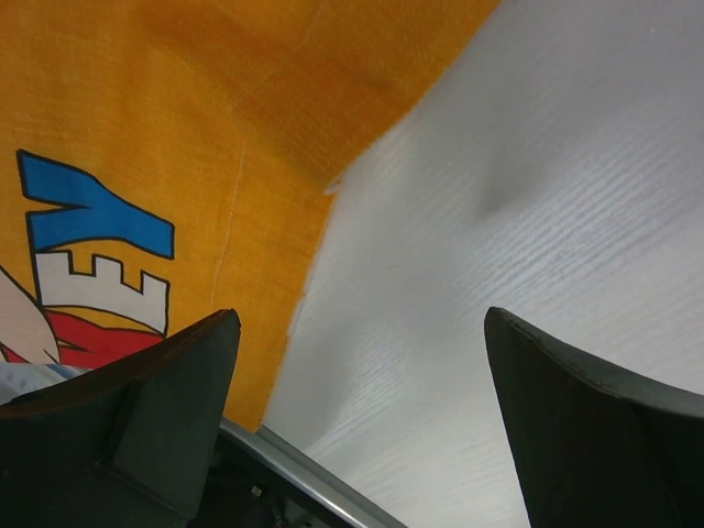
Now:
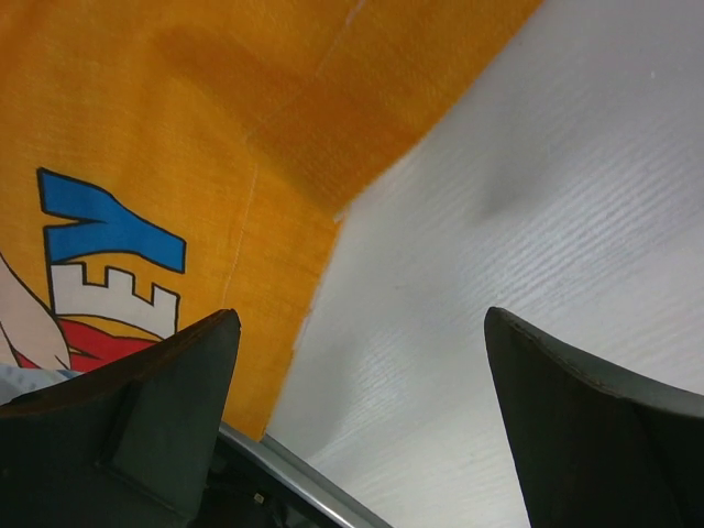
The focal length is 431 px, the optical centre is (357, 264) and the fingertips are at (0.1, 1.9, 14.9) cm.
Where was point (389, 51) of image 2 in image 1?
[378, 14]
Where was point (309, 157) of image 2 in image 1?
[297, 127]
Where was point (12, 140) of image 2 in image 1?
out of view
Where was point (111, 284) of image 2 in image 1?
[99, 273]
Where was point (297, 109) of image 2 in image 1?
[284, 78]
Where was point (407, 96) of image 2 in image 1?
[398, 61]
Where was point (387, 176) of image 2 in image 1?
[379, 146]
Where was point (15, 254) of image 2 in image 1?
out of view
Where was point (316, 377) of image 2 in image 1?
[311, 364]
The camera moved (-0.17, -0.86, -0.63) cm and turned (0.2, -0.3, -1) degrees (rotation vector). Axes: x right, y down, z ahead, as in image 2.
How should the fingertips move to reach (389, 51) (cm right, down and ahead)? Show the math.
Match in image 1: (378, 14)
Lens distortion: small
Corrected for the turn = (378, 14) rotated by (-0.2, 0.3, 1) degrees = (385, 16)
Disparity in y = 16 - 51 = -35 px
Pixels from centre = 16 - 264 = -248 px
Depth = (focal length × move down - pixels from centre × move ahead) / disparity = (431 × (-0.86) - (-248) × (-0.63)) / (-35) = (-370.66 - 156.24) / (-35) = -526.9 / (-35) = 15.1 cm
Right of the camera = (x - centre x) × depth / focal length = (389 - 357) × 15.1 / 431 = 1.1 cm
Down from the camera = (y - centre y) × depth / focal length = (51 - 264) × 15.1 / 431 = -7.5 cm
From the fingertips = (right, down, depth) - fingertips = (1.1, -7.5, 15.1) - (0.1, 1.9, 14.9) = (1.0, -9.4, 0.2) cm
Between the fingers? no
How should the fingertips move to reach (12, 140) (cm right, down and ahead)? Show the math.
Match in image 1: out of view, so can't triangulate
Depth by eye ≈ 21.1 cm
Right of the camera ≈ -17.1 cm
Down from the camera ≈ -6.2 cm
From the fingertips = (right, down, depth) - fingertips = (-17.1, -6.2, 21.1) - (0.1, 1.9, 14.9) = (-17.2, -8.1, 6.2) cm
Between the fingers? no
